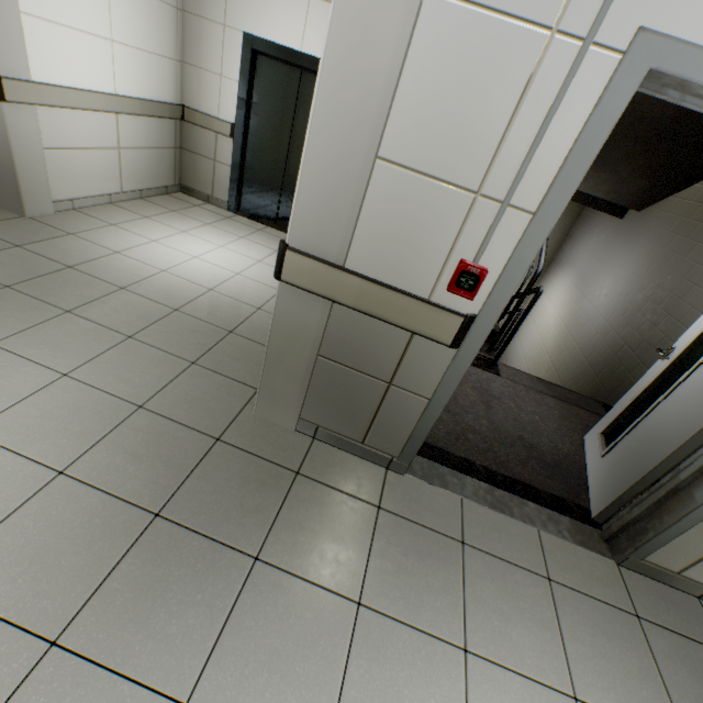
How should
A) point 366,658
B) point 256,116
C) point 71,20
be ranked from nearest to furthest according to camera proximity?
point 366,658
point 71,20
point 256,116

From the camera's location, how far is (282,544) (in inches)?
66.0

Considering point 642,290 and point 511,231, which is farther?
point 642,290

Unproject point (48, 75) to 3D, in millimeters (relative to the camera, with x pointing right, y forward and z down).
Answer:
(-2748, 3191, -2508)

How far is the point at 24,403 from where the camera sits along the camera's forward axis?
187 centimetres

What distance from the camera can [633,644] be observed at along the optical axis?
1775 millimetres

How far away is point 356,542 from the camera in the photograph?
1787mm

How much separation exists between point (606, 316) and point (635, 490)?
3.14 metres

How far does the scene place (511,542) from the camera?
205 centimetres

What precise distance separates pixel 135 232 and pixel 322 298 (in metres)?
3.26

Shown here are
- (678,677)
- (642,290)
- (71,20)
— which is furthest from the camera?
(642,290)

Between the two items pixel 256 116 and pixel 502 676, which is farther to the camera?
pixel 256 116

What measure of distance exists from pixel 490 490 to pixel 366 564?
1.05m

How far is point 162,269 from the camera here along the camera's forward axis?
3389 mm

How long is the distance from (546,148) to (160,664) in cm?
228

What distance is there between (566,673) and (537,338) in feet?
18.1

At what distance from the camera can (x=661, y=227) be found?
4.19 metres

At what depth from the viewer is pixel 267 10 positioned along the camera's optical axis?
4.05 metres

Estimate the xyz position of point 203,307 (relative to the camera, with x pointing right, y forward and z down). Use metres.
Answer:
(-1.30, 3.08, -0.39)

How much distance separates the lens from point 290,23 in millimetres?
4062

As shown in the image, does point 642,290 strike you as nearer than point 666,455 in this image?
No

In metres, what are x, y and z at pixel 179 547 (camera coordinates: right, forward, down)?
(-0.75, 1.54, 0.86)

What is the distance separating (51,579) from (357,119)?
82.5 inches
